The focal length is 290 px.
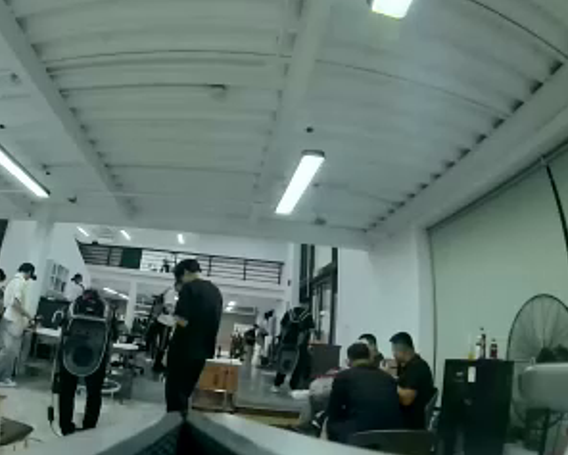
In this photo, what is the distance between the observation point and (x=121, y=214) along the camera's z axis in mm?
3785

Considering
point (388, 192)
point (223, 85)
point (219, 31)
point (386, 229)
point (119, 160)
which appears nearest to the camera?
point (219, 31)

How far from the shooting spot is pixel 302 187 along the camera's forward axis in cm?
289.0

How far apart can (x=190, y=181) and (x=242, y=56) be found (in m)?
1.830

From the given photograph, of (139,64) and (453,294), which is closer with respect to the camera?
(139,64)

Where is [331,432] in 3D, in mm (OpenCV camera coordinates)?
(414, 1388, 1792)

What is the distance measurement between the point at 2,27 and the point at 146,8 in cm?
92.4

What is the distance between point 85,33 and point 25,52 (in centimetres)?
46.0

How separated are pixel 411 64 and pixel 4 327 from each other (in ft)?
15.010

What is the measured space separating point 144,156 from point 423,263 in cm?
344.0

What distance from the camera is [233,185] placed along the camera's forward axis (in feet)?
11.507

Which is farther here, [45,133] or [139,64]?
[45,133]

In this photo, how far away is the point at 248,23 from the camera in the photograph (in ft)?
5.435

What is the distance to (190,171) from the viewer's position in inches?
124.97

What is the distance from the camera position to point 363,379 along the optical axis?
1880 mm

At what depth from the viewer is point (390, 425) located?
5.446ft

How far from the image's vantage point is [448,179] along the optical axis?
3.116 m

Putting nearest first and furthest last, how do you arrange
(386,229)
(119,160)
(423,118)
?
(423,118) < (119,160) < (386,229)

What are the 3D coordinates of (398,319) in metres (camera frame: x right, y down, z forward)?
(1.509, 1.126, 3.735)

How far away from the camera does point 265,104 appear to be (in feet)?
7.615

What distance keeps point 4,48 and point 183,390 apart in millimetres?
2847

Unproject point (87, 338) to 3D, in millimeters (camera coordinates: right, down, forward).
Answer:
(-1425, 823, 1703)
